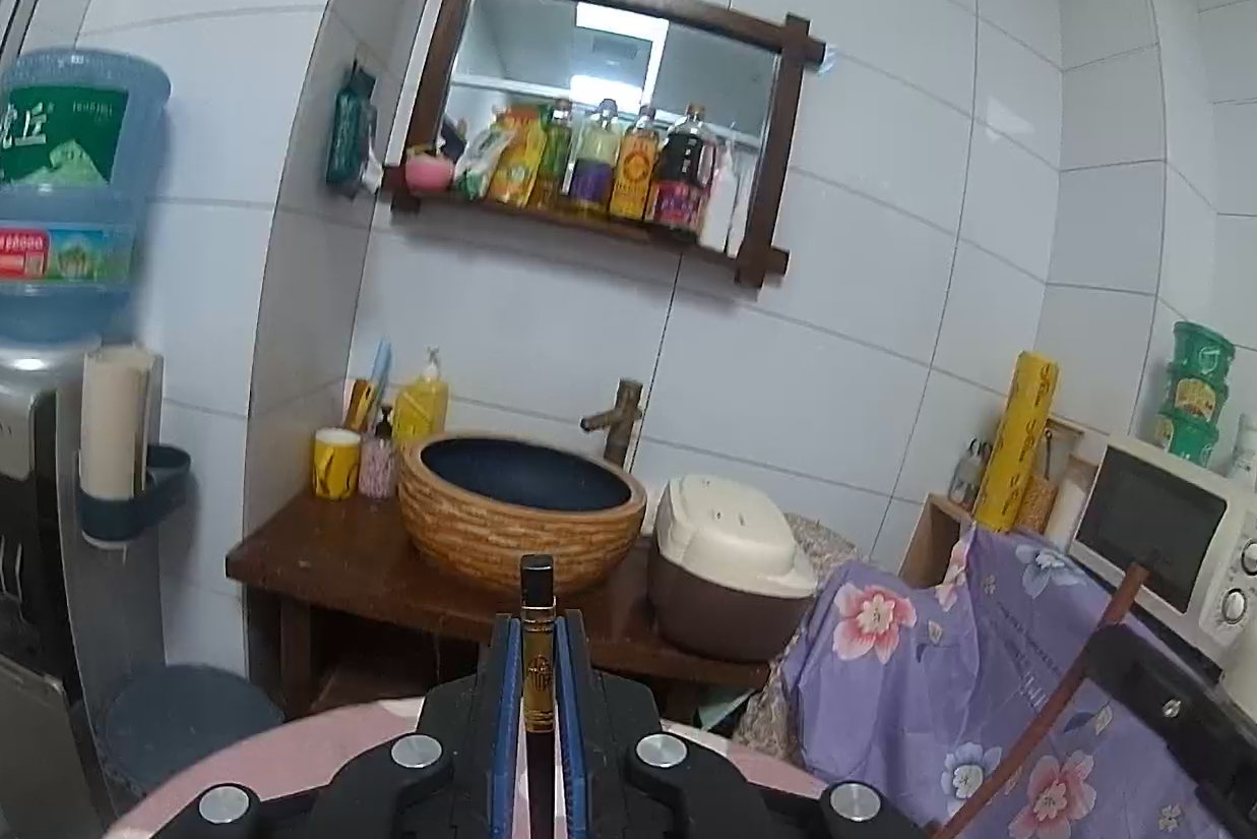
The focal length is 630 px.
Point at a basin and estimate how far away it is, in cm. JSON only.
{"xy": [477, 517], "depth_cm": 80.6}
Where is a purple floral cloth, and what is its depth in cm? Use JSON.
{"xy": [912, 691], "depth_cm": 75.9}
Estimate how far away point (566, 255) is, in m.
1.112
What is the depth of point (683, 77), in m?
1.009
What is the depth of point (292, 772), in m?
0.471
